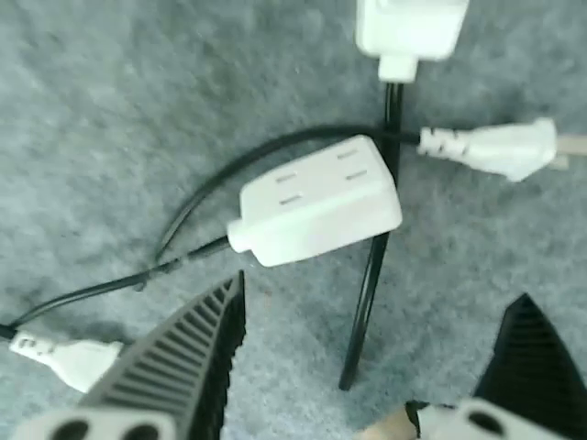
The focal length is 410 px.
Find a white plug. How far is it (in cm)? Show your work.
Position in the image: (331, 199)
Endpoints: (227, 232), (391, 177)
Apparent span = √((391 - 227)² + (232 - 177)²) = 173 px
Real span ≈ 6.0 cm
Depth = focal length × real span / apparent span = 410 × 6.0 / 173 = 14.2 cm
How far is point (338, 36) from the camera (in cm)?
13.6
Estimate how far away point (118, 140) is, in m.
0.148
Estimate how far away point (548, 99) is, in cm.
14.3
